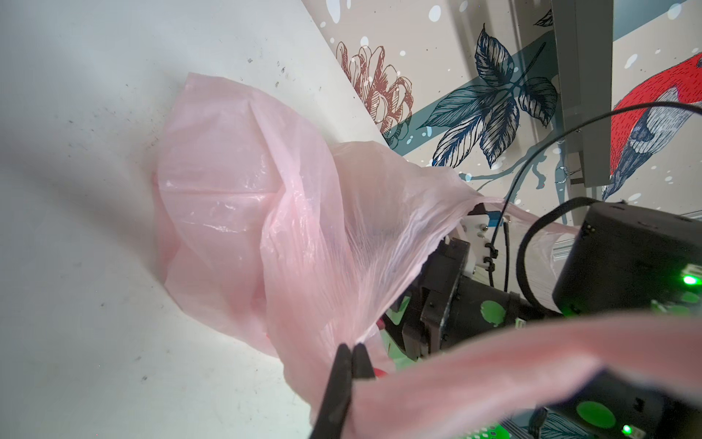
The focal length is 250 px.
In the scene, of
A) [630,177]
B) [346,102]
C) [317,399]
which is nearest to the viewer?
[317,399]

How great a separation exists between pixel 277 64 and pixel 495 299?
36.3cm

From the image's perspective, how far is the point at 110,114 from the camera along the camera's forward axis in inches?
6.34

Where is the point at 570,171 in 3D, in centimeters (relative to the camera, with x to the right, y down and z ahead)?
(45.9, -8.2, 51.3)

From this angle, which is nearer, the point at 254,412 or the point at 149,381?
the point at 149,381

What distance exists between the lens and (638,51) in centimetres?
48.0

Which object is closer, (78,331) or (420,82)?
(78,331)

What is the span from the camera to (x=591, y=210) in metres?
0.128

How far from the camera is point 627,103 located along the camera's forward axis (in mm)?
542

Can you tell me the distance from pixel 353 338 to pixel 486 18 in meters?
0.600

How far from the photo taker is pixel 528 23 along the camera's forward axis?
0.472 metres

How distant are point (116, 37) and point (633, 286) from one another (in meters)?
0.341

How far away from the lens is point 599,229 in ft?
0.402

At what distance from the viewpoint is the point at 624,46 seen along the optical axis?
47.7 cm

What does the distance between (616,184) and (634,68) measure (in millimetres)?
304

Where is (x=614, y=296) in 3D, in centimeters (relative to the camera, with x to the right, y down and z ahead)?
(12.8, 3.7, 11.9)

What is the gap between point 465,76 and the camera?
548 mm
